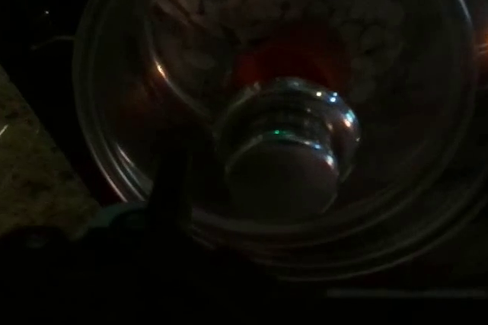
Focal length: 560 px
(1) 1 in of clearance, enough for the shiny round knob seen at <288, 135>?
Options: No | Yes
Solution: No
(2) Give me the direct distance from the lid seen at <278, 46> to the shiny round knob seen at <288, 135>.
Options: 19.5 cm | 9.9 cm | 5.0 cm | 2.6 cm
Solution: 9.9 cm
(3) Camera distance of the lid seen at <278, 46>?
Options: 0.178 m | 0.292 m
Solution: 0.292 m
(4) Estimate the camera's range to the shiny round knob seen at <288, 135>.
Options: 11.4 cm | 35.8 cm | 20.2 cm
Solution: 20.2 cm
